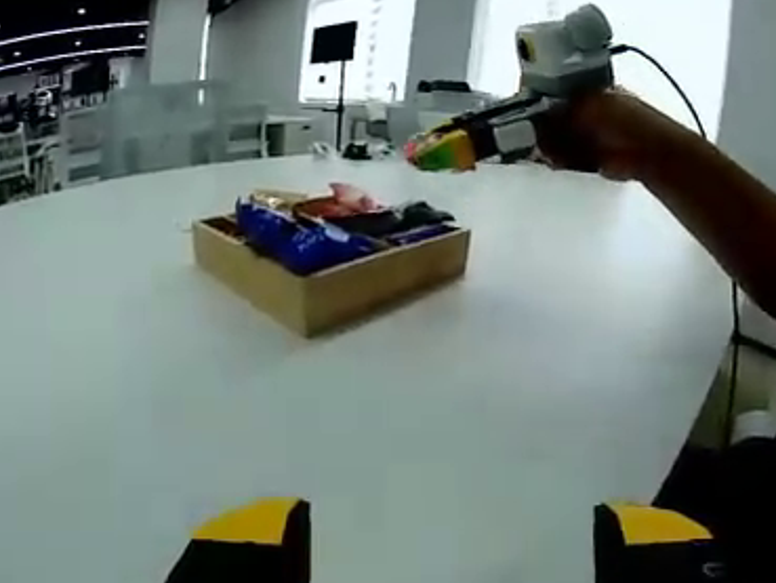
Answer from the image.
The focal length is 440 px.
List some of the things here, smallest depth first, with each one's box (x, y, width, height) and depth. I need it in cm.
- blue snack bag: [236, 200, 138, 76], 28.9 cm
- wooden box: [191, 217, 280, 120], 29.8 cm
- white office chair: [210, 105, 57, 57], 285.6 cm
- black monitor: [311, 21, 47, 42], 318.4 cm

